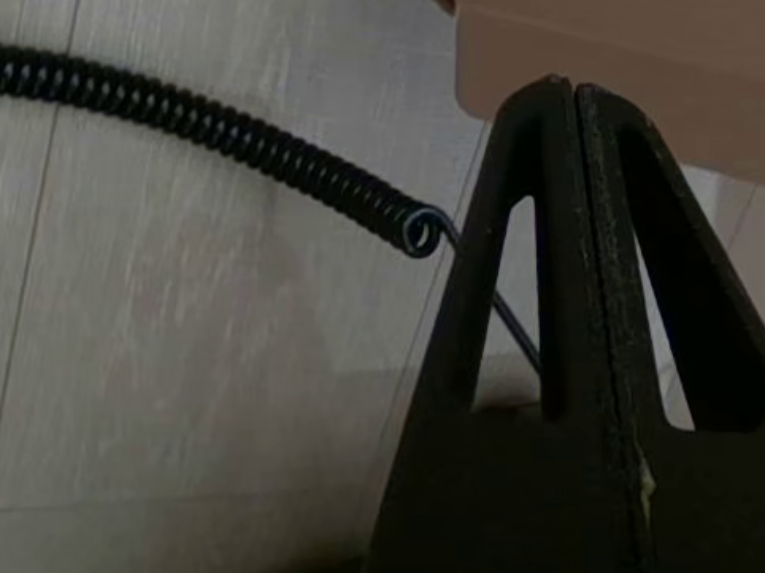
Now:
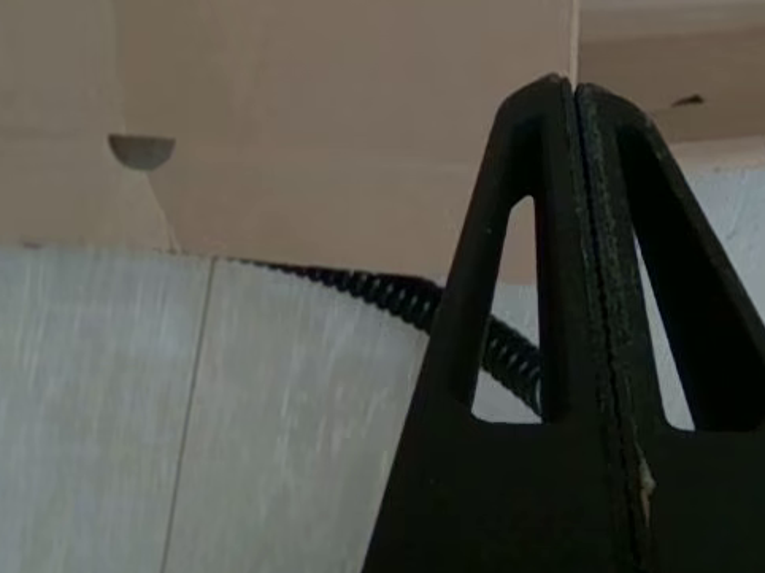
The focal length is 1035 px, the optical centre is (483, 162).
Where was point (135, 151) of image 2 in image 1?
moved
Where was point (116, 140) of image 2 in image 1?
moved
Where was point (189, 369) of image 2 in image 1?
[27, 230]
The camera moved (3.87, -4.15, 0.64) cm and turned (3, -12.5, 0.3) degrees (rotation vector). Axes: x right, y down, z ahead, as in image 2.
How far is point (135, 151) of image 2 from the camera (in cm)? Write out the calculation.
Match in image 1: it moved, so can't triangulate
Estimated depth ≈ 37.1 cm
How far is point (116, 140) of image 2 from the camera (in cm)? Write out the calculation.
Match in image 1: it moved, so can't triangulate
Estimated depth ≈ 36.9 cm
